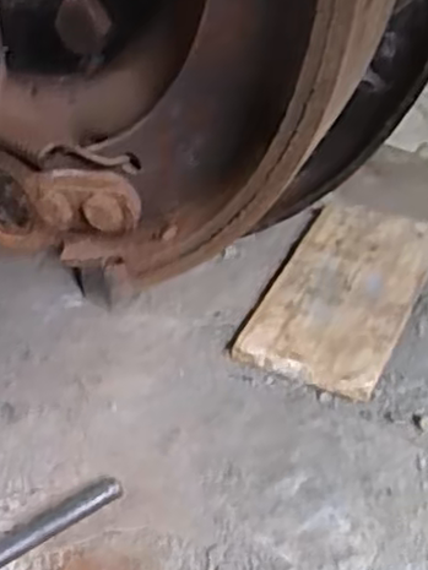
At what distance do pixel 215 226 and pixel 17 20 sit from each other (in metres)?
0.099

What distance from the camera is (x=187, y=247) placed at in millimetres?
237

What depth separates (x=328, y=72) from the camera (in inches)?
7.29

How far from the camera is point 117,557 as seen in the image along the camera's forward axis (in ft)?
1.586

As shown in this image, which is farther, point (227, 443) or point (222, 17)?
point (227, 443)

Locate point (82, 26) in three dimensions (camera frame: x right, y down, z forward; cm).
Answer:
(-3.9, -7.6, 25.5)

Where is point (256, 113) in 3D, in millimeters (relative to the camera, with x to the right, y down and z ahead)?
(11, -44, 220)

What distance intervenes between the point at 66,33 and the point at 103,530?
330 mm

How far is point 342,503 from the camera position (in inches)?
19.63

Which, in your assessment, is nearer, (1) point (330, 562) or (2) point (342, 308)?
(1) point (330, 562)

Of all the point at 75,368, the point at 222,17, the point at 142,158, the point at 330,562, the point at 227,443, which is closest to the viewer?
the point at 222,17

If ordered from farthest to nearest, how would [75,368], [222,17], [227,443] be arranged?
[75,368]
[227,443]
[222,17]

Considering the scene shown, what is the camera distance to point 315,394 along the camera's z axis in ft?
1.829

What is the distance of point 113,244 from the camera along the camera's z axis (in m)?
0.270

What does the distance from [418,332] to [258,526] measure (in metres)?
0.193

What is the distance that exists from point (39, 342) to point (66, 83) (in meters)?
0.365

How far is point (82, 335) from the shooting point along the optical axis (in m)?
0.613

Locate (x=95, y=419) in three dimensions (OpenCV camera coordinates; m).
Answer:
(-0.081, 0.092, 0.559)

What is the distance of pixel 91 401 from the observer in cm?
56.9

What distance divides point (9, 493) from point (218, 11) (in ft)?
1.298

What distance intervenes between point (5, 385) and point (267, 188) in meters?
0.408

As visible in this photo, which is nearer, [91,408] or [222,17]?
[222,17]

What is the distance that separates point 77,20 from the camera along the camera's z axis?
0.254 meters
